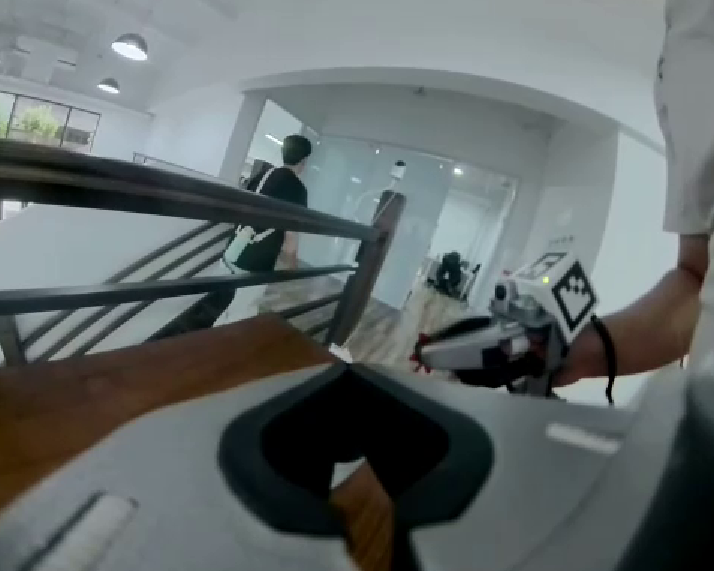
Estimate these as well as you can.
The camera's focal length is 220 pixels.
Say the depth of the point at (520,168). Use m.
Answer:
2.52 metres
Is the distance from the camera to the point at (482,129) greater than the distance to the point at (491,90)? (yes/no)
Answer:
yes
The point at (271,325) is how far from the camera? Use m.
Answer:
0.56 metres
what depth is the point at (355,132) at
Use m.
Answer:
3.33 metres
Which object, the point at (258,77) or the point at (547,298), has more distance to the camera?
Answer:
the point at (258,77)
